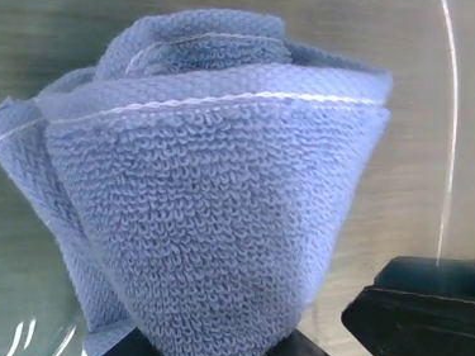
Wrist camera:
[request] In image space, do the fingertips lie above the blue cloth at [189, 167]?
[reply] no
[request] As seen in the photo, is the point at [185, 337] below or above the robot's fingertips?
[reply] below
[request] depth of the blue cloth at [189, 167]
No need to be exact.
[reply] 8 centimetres
